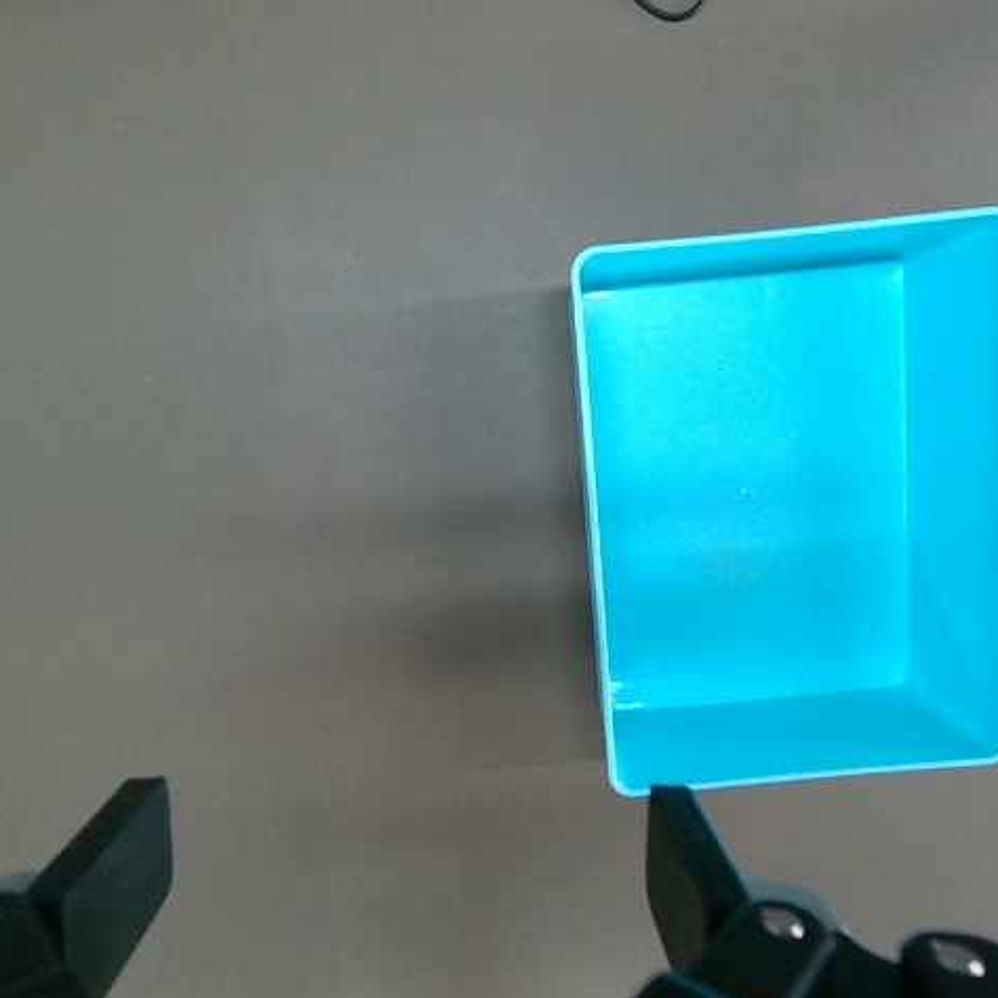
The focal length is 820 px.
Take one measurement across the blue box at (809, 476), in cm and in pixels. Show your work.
Actual size ≈ 32.1 cm
Endpoints: (790, 230), (833, 774)
Size in pixels = √((833 − 790)² + (774 − 230)²) = 546 px
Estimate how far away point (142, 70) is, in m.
0.519
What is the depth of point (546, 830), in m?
0.587
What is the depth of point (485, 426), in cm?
54.9
